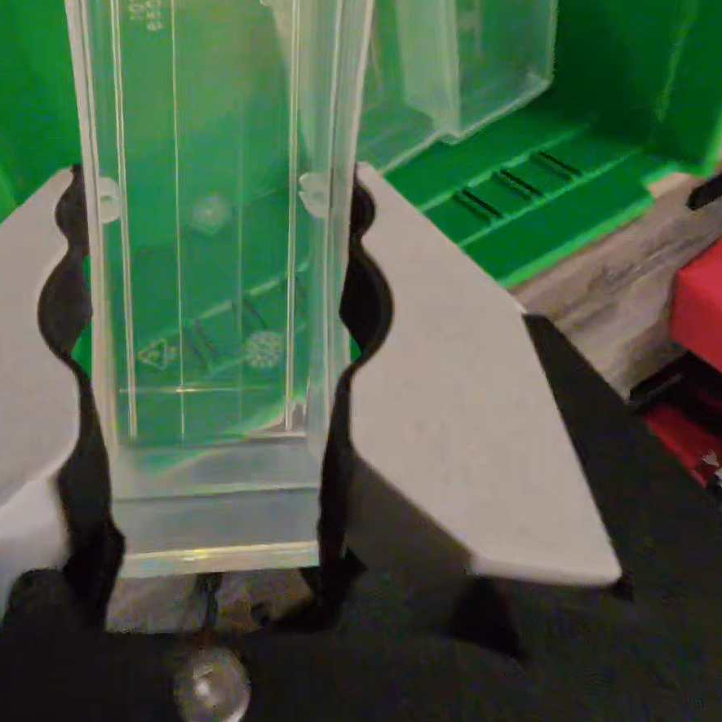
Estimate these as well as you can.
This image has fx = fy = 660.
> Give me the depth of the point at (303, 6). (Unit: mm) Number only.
119
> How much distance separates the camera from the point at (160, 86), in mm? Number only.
119
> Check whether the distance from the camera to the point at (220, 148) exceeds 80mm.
Yes
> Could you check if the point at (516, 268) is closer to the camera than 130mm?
No
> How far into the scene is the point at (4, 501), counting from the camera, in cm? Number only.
6.4
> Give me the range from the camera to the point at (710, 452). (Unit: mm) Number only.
3171
